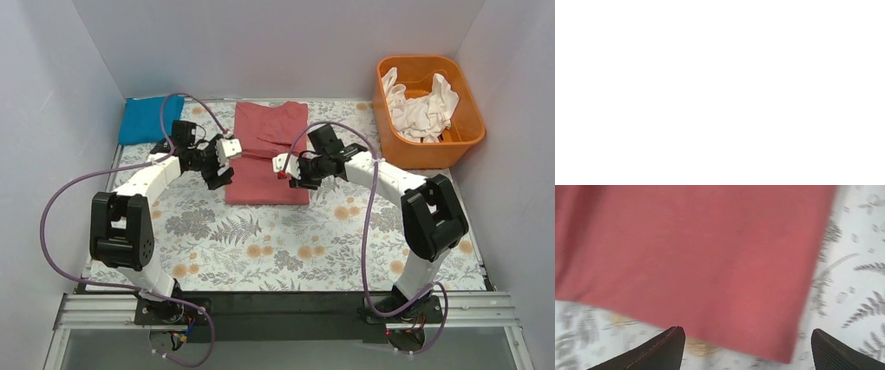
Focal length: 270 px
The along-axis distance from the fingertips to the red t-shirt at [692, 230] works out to 9 cm.
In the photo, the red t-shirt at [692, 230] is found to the left of the gripper.
